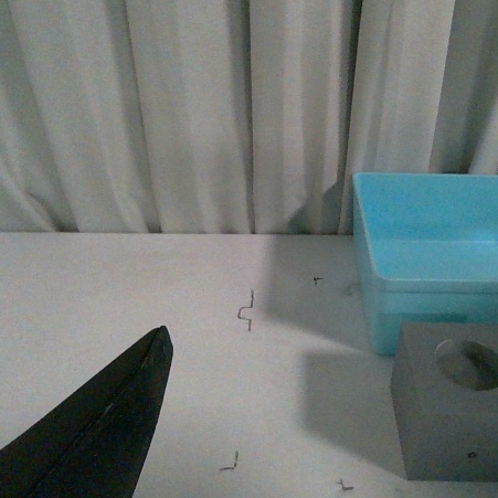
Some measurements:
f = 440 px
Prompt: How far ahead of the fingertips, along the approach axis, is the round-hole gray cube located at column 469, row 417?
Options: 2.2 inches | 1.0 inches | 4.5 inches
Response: 4.5 inches

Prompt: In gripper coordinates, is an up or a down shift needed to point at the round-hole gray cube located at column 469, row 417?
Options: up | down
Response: down

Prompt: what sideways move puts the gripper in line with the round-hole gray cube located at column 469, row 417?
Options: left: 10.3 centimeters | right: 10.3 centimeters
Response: right: 10.3 centimeters

